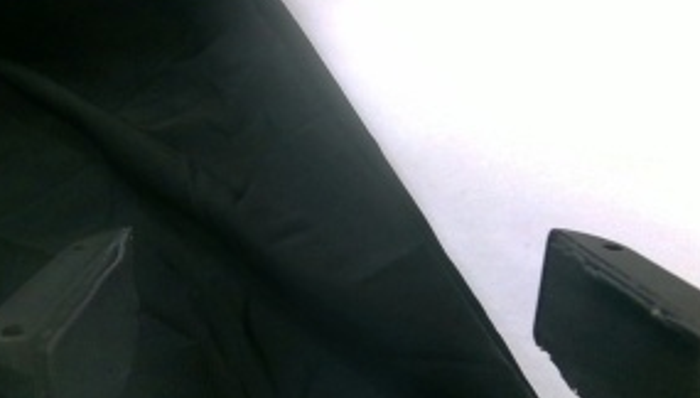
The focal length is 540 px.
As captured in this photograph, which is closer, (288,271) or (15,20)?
(288,271)

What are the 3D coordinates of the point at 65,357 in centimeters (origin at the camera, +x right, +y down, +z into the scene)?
(-3.4, 1.9, 5.9)

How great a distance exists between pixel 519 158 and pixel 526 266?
4.4 cm

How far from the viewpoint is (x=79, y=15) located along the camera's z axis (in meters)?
0.216

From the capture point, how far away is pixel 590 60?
0.229 m

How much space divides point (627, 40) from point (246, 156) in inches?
6.58

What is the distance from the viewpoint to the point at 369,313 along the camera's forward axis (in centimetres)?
14.9

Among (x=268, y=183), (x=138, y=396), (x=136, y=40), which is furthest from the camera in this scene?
(x=136, y=40)

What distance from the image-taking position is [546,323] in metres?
0.095

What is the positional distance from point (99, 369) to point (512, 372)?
104mm

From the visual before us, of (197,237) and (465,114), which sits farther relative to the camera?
(465,114)

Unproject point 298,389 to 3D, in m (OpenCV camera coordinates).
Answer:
(-0.014, 0.052, 0.143)

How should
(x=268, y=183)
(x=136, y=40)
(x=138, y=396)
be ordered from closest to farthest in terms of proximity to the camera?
(x=138, y=396)
(x=268, y=183)
(x=136, y=40)

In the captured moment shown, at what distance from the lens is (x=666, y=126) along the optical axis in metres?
0.205

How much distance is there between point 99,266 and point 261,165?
102mm

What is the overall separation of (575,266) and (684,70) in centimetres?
17.5

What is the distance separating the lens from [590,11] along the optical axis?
250 millimetres

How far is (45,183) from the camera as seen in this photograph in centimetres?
17.5

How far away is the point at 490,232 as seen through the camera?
177 millimetres

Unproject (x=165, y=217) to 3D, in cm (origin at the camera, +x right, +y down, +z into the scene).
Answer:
(-5.9, 0.6, 16.7)

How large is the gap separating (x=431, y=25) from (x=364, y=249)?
12.9cm

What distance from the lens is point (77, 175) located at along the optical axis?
17.7 centimetres
